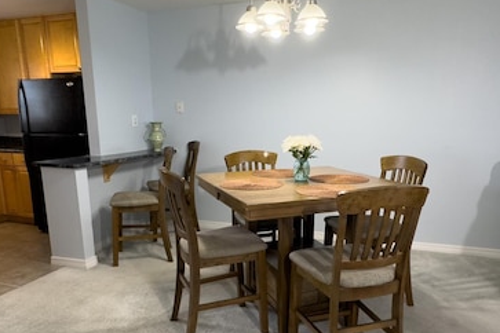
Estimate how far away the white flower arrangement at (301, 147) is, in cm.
219.5
